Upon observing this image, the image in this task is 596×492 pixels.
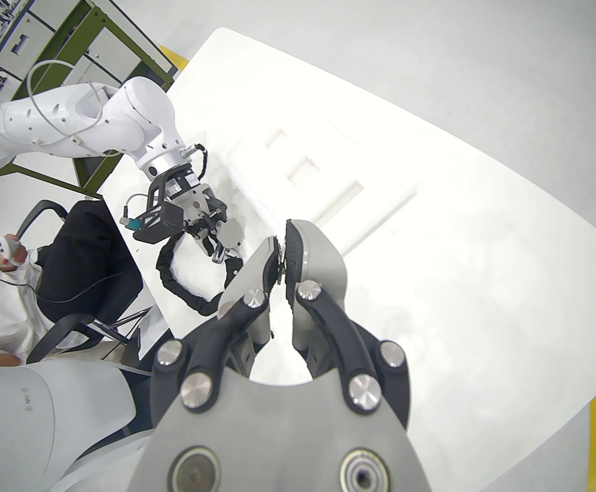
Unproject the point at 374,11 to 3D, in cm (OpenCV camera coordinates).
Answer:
(47.3, -126.5, 113.7)

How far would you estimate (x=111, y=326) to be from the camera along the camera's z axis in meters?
0.780

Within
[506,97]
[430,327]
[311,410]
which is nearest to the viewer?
[311,410]

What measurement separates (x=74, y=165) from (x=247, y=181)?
46.97 inches

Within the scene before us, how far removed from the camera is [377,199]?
31.6 cm

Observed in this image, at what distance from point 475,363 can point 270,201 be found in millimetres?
370

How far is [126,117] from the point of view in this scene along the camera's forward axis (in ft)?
0.950

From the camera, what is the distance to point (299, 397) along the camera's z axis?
5.8 centimetres

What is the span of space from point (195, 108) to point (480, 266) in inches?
26.17

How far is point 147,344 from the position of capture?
77.4 centimetres

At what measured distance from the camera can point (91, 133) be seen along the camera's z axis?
0.914 ft

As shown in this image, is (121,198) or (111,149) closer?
(111,149)

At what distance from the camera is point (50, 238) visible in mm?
1756

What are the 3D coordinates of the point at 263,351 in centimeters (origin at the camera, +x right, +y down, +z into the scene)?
(-4.8, 19.7, 37.8)

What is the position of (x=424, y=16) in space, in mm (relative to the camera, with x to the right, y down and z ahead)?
(694, -1140, 1026)

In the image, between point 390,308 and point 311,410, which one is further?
point 390,308

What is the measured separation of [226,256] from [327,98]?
346mm

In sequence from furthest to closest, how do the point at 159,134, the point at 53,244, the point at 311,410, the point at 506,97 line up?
1. the point at 506,97
2. the point at 53,244
3. the point at 159,134
4. the point at 311,410

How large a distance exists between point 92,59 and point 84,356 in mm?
1698

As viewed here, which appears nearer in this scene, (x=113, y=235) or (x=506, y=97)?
(x=113, y=235)

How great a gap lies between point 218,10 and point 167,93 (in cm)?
172.6

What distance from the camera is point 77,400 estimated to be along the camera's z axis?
1.203 feet

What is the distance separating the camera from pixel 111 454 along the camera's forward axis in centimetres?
39.3
